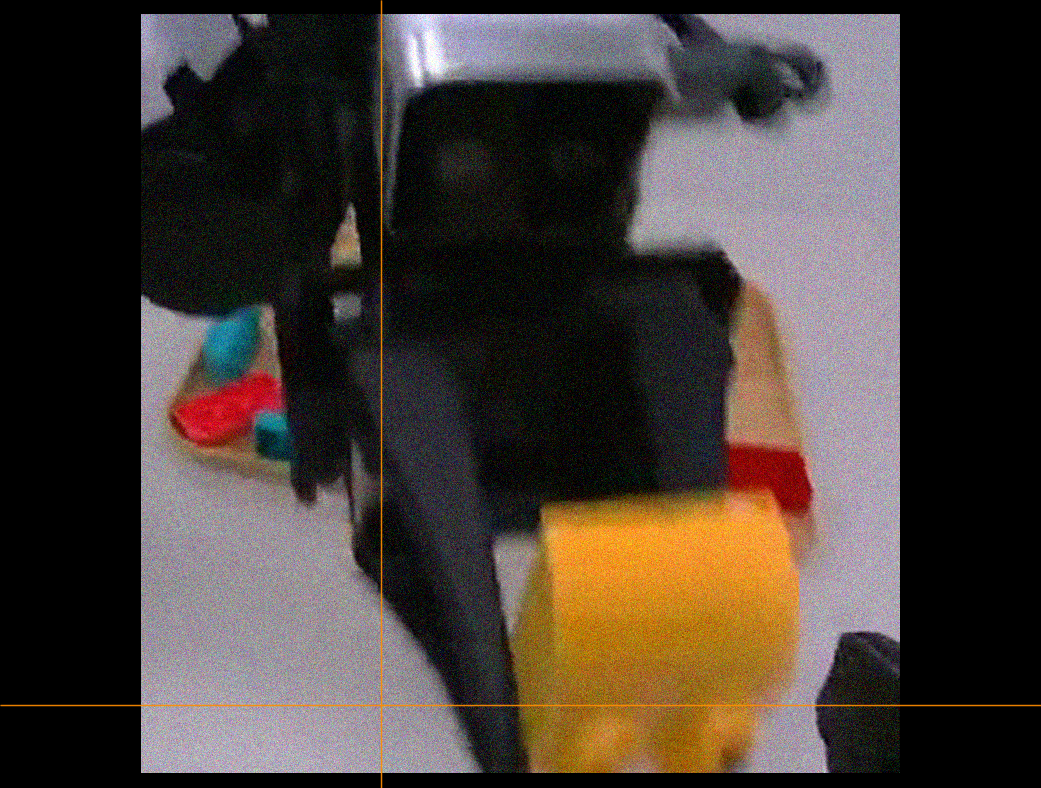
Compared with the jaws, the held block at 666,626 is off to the right.
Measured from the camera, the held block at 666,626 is 11 centimeters away.
